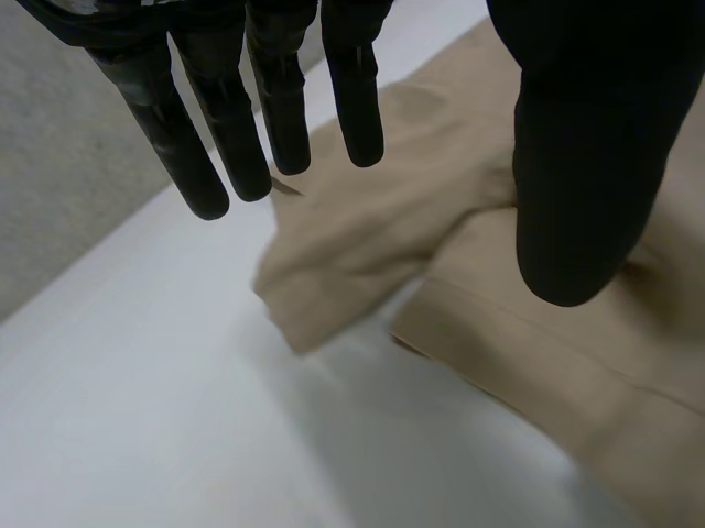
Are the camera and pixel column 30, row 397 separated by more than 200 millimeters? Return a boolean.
true
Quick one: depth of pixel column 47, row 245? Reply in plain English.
About 600 millimeters.
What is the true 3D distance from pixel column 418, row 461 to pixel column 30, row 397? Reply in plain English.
Around 391 millimeters.
